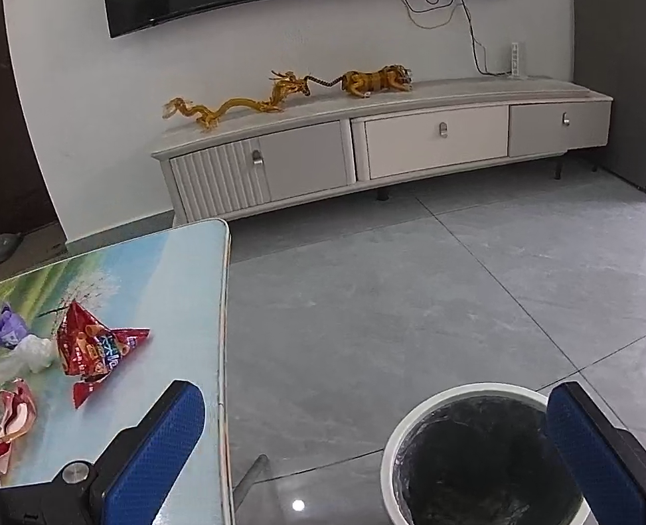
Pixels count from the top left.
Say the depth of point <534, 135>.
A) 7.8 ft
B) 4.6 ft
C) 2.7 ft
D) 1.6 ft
B
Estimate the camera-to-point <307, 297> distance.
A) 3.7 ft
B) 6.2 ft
A
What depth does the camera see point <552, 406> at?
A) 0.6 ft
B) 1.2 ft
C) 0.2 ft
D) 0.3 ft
D
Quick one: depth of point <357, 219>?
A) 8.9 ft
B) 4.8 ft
B
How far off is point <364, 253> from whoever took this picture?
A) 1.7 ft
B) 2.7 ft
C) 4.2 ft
C
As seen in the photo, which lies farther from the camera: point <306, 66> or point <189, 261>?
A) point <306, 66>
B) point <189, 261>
A
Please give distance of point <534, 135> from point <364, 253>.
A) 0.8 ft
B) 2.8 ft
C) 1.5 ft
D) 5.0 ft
B
